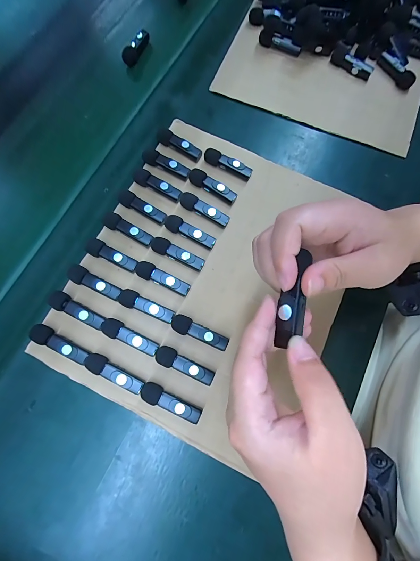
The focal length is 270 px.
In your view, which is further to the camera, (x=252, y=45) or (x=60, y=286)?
(x=252, y=45)

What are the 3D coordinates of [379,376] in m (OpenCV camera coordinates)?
(0.203, 0.115, 0.321)

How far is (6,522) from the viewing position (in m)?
0.254

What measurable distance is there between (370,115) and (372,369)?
36.0cm

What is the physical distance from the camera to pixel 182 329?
29.3cm

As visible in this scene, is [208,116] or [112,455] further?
[208,116]

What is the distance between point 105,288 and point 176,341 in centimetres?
9.8

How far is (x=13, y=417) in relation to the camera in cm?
27.8

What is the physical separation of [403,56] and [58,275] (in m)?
0.557

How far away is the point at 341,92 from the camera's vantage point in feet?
1.312

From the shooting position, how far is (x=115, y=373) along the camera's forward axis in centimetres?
27.6

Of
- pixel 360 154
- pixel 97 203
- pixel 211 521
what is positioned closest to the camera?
pixel 211 521

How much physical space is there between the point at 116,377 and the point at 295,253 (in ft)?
0.714

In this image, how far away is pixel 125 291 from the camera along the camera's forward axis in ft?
0.991

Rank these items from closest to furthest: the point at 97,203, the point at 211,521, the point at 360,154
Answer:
the point at 211,521
the point at 97,203
the point at 360,154

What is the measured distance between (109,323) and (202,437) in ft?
0.510

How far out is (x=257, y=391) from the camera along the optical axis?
14.8 centimetres

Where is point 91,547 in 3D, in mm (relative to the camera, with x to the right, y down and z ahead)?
(-112, 252, 253)

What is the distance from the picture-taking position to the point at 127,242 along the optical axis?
327mm

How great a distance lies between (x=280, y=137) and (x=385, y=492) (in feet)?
1.307

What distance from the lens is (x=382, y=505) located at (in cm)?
19.6

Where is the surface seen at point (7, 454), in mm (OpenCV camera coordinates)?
(-203, 174, 269)

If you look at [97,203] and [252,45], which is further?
[252,45]
